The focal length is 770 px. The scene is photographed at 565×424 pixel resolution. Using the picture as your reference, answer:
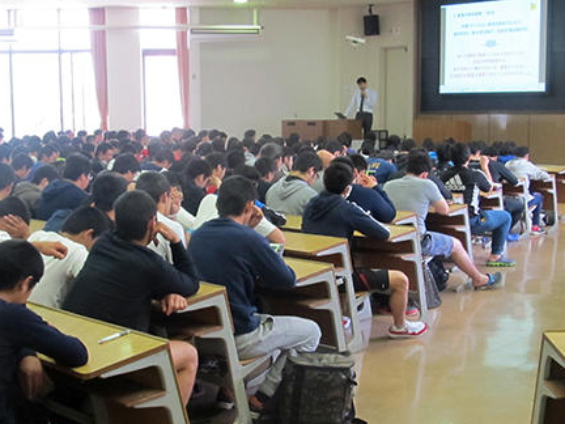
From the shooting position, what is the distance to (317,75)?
636 inches

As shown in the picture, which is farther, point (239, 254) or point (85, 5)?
point (85, 5)

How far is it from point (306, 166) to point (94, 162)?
2445mm

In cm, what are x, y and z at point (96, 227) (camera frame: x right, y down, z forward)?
(-88, 7, 362)

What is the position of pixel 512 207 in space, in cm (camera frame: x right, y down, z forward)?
(255, -5, 852)

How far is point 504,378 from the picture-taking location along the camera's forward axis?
4.38 metres

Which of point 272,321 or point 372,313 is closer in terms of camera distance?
point 272,321

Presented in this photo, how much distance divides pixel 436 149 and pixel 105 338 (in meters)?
7.39

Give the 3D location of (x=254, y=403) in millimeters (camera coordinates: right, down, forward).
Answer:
(-140, 954, 3809)

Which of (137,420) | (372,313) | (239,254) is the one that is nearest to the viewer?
(137,420)

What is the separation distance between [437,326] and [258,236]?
224cm

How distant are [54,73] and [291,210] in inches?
491

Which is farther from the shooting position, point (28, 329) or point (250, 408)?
point (250, 408)

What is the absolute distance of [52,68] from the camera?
16.7m

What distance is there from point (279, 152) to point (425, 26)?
8.15 m

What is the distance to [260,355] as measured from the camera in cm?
367

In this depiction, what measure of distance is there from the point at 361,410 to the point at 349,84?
12.7 meters

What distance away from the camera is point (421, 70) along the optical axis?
598 inches

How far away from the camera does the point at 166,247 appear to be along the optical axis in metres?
3.66

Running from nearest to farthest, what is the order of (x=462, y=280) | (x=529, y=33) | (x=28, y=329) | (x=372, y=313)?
1. (x=28, y=329)
2. (x=372, y=313)
3. (x=462, y=280)
4. (x=529, y=33)

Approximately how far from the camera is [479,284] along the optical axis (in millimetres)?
6490

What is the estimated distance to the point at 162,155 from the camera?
8.06 meters

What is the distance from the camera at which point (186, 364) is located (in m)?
3.22
